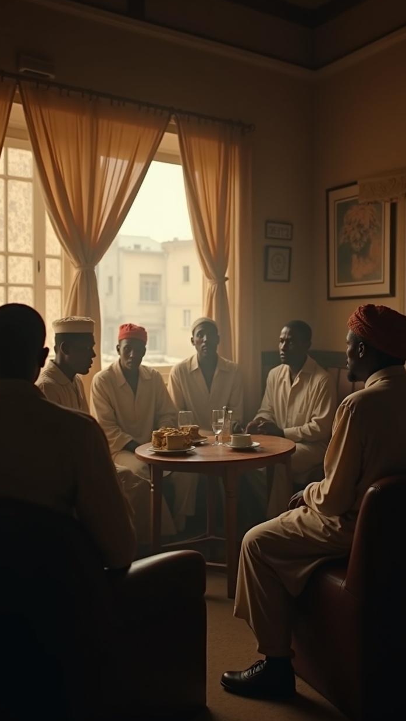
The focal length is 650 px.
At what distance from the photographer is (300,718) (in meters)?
2.30

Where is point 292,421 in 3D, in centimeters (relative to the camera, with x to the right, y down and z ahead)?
(62, 42, 448)

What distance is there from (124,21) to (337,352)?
292cm

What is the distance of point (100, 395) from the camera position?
4.29 metres

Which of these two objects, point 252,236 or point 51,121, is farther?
point 252,236

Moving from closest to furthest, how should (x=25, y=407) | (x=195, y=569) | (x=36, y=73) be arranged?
(x=25, y=407) → (x=195, y=569) → (x=36, y=73)

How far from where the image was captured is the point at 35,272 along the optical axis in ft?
15.0

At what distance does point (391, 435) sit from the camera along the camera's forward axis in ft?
7.41

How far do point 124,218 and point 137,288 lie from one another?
0.81 meters

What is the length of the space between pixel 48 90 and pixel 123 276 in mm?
1498

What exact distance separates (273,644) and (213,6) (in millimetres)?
4493

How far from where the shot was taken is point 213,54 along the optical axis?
16.3 ft

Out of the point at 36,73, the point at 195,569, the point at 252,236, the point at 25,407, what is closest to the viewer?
the point at 25,407

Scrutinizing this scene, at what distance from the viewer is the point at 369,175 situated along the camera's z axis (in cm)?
498

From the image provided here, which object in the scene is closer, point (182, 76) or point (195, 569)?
point (195, 569)

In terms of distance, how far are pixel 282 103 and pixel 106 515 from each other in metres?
4.51

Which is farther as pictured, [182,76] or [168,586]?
[182,76]

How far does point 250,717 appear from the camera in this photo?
2315 mm

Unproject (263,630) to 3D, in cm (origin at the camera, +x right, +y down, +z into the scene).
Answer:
(23, 103, 246)

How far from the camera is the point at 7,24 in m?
4.07

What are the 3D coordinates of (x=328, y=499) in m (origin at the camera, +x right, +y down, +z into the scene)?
(0.46, 0.51, 2.35)

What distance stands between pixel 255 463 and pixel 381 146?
2.84 m

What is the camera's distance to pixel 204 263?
5001 millimetres
